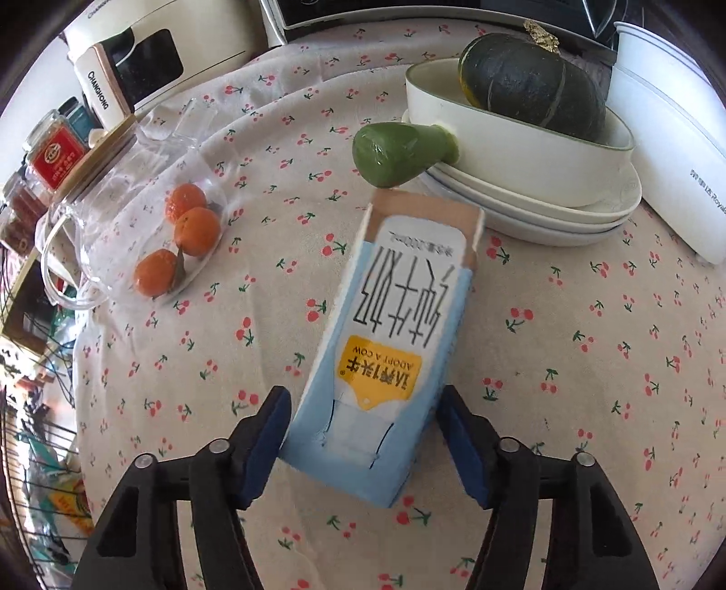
the light-blue milk carton seen at <399, 309> breadth:
4.5 cm
the light-blue milk carton seen at <399, 309> distance from the white bowl seen at <522, 150>:
9.0 cm
